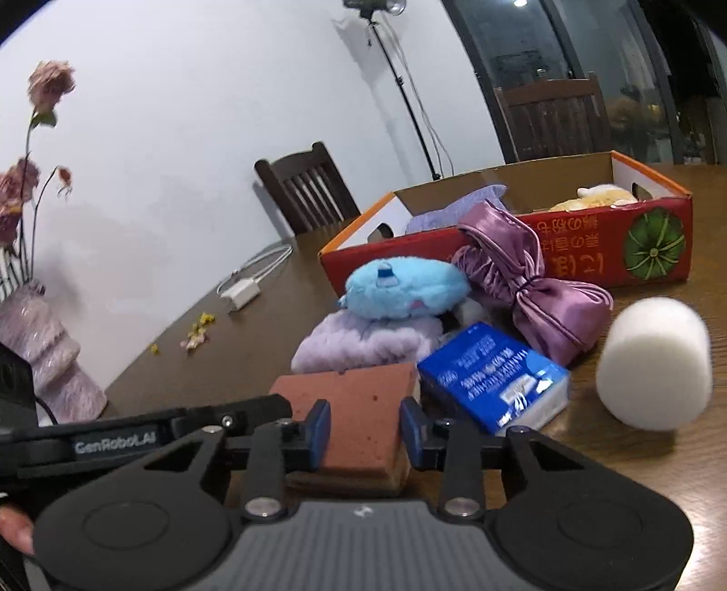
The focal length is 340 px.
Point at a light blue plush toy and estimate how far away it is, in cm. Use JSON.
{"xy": [397, 288], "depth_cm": 20.6}
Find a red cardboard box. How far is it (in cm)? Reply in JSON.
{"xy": [637, 242], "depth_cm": 17.9}
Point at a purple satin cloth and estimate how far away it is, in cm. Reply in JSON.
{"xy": [561, 317], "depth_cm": 16.6}
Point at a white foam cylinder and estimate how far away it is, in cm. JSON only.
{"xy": [647, 390], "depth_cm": 10.8}
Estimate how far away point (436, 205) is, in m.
0.43
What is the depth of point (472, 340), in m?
0.19
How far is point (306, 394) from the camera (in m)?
0.16
